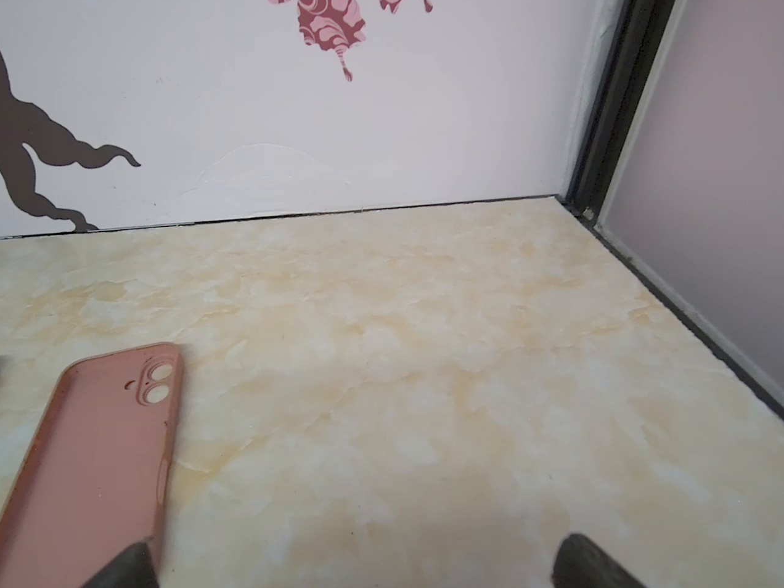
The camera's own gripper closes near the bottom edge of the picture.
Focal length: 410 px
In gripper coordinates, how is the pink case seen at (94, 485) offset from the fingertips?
133 mm to the left, 79 mm down, 96 mm forward
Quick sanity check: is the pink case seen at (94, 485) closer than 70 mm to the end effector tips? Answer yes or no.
no
